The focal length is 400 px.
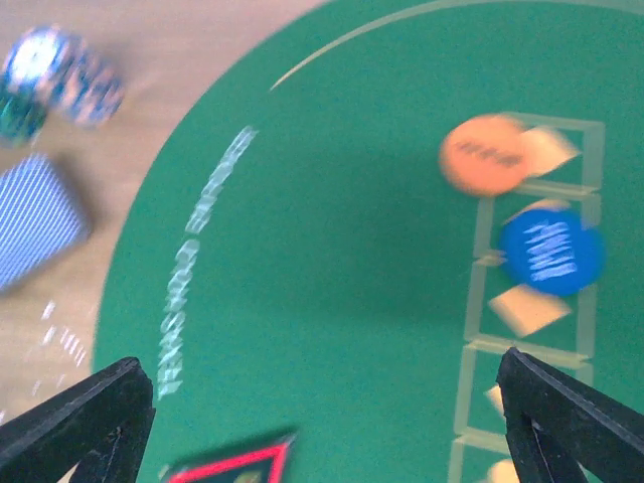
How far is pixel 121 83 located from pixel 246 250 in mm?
169

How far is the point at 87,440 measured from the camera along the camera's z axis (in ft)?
0.234

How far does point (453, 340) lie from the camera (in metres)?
0.203

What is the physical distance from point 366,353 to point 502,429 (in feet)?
0.241

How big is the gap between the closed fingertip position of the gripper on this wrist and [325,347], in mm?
117

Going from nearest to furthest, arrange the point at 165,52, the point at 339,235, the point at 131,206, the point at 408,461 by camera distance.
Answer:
the point at 408,461 < the point at 339,235 < the point at 131,206 < the point at 165,52

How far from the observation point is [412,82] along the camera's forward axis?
25.2 centimetres

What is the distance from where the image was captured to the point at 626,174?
0.216 meters

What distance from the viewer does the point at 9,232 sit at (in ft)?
0.754

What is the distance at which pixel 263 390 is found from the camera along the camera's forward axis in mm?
209

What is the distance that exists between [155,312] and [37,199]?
100 millimetres

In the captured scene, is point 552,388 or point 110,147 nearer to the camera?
point 552,388

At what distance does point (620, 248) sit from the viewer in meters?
0.205

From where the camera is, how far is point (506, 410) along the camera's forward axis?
0.302 ft

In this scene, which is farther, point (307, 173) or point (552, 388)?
point (307, 173)

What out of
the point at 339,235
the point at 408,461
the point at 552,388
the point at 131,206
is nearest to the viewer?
the point at 552,388

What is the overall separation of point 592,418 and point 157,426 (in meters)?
0.210

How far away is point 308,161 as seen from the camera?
0.803 feet

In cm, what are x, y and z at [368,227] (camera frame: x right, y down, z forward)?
(2.6, -0.9, 22.7)

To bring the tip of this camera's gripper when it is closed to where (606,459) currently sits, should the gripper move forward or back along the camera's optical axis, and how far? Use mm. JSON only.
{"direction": "back", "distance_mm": 35}

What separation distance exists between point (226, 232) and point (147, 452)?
0.126m

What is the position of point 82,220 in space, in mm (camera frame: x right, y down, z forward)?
(-152, -14, 245)

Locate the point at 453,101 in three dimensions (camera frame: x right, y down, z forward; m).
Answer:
(0.081, -0.088, 0.244)

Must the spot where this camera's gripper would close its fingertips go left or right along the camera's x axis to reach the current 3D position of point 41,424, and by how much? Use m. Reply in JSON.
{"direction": "left", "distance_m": 0.046}

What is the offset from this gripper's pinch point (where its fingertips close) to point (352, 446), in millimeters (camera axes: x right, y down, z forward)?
(14, 68, 99)

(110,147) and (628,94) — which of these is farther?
(110,147)

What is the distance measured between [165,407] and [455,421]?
15.2 centimetres
